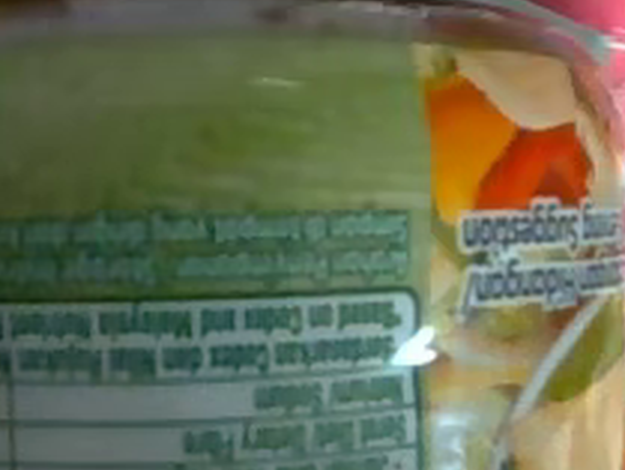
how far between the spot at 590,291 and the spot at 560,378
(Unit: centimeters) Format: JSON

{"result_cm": 0.7}

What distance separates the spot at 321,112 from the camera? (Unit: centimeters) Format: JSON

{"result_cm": 6.0}

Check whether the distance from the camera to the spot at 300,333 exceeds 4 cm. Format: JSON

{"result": true}

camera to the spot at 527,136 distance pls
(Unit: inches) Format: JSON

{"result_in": 2.6}

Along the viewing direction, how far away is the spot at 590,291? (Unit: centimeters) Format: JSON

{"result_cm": 7.1}

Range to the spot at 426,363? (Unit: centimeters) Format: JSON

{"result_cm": 6.2}

